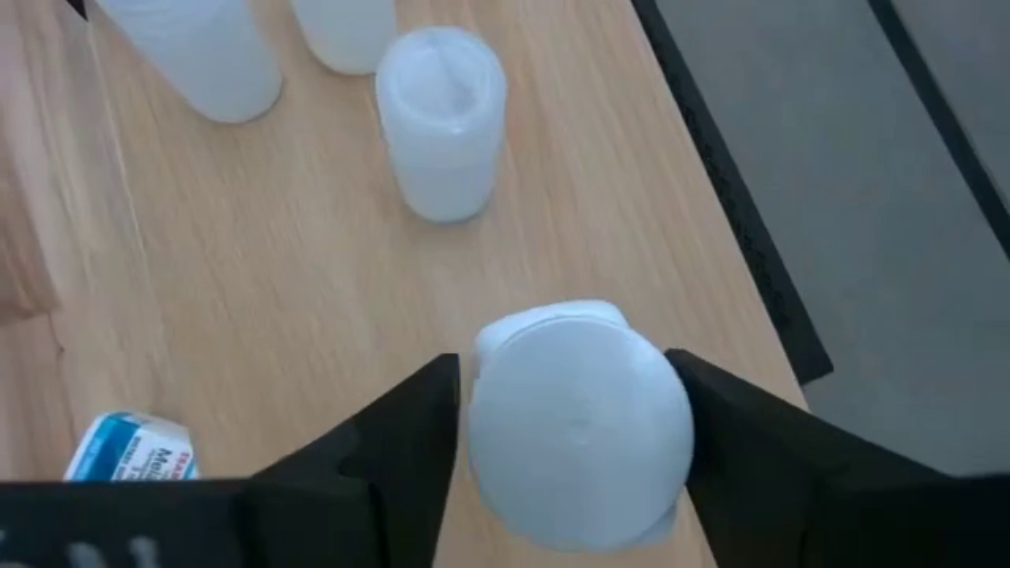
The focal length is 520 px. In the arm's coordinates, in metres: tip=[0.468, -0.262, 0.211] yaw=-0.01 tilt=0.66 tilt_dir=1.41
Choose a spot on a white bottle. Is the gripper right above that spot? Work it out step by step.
White bottle: pixel (439, 79)
Going straight down, the gripper lands at: (563, 377)
Gap right in the image ≈ -0.030 m
Gap up in the image ≈ 0.069 m
Image right, in the arm's axes = (cos(yaw), sin(yaw)) = (cos(-0.01), sin(-0.01)) = (1.000, -0.010)
Image up, in the arm's axes = (-sin(yaw), cos(yaw)) = (0.010, 1.000)
Move = gap right · image right + gap up · image up = -0.030 · (1.000, -0.010) + 0.069 · (0.010, 1.000) = (-0.029, 0.069) m
New position = tip + move = (0.468, -0.262) + (-0.029, 0.069) = (0.439, -0.193) m
Length of the move = √((-0.029)² + 0.069²) = 0.075 m
Lined up (within 0.02 m)? 0.075 ≥ 0.02, so no
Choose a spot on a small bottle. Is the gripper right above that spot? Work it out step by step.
Small bottle: pixel (349, 26)
Going straight down, the gripper lands at: (563, 377)
Gap right in the image ≈ -0.061 m
Gap up in the image ≈ 0.113 m
Image right, in the arm's axes = (cos(yaw), sin(yaw)) = (cos(-0.01), sin(-0.01)) = (1.000, -0.010)
Image up, in the arm's axes = (-sin(yaw), cos(yaw)) = (0.010, 1.000)
Move = gap right · image right + gap up · image up = -0.061 · (1.000, -0.010) + 0.113 · (0.010, 1.000) = (-0.060, 0.114) m
New position = tip + move = (0.468, -0.262) + (-0.060, 0.114) = (0.408, -0.148) m
Length of the move = √((-0.060)² + 0.114²) = 0.129 m
Lined up (within 0.02 m)? 0.129 ≥ 0.02, so no
